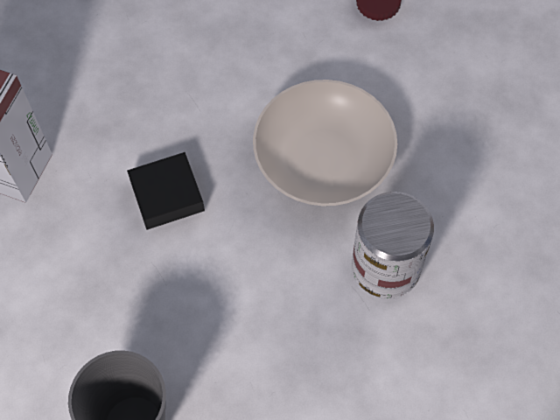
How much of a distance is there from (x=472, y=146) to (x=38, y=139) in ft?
1.574

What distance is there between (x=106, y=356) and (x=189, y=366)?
5.03 inches

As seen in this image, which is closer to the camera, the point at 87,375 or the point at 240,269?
the point at 87,375

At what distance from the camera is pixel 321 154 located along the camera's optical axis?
1.112m

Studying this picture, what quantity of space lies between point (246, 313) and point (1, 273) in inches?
10.47

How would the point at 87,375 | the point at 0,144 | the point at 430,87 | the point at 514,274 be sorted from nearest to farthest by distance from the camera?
the point at 87,375, the point at 0,144, the point at 514,274, the point at 430,87

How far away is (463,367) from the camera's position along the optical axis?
1.010 m

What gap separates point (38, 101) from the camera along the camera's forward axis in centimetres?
114.9

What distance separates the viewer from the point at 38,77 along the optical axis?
1164mm

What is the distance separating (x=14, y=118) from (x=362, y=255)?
1.230ft

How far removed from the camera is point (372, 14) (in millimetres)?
1185

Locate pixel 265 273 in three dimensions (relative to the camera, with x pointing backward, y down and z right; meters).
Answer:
(-1.055, 0.067, -0.015)

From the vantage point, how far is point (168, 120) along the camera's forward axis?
44.77 inches

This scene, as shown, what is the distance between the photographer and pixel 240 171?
3.636 ft

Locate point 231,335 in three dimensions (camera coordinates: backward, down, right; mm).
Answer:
(-1026, 130, -50)

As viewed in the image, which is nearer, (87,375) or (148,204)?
(87,375)

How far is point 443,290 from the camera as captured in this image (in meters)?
1.045
